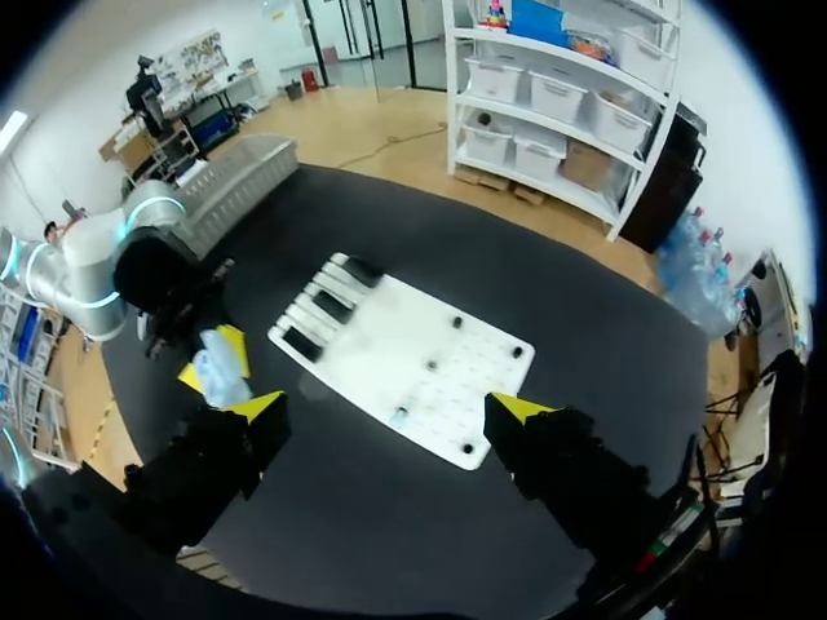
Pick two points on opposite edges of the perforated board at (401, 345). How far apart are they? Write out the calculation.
Real size ≈ 15.8 cm
Opposite edges: (367, 413), (428, 294)
Size in pixels = √((428 − 367)² + (413 − 294)²) = 134 px
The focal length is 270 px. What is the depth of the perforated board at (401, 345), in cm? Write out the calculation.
Depth = focal length × real size ÷ size in pixels = 270 × 15.8 ÷ 134 = 31.8 cm
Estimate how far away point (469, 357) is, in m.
0.295
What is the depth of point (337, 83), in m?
3.081
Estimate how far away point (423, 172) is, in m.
1.701
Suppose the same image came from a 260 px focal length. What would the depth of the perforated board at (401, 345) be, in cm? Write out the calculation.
Depth = focal length × real size ÷ size in pixels = 260 × 15.8 ÷ 134 = 30.7 cm
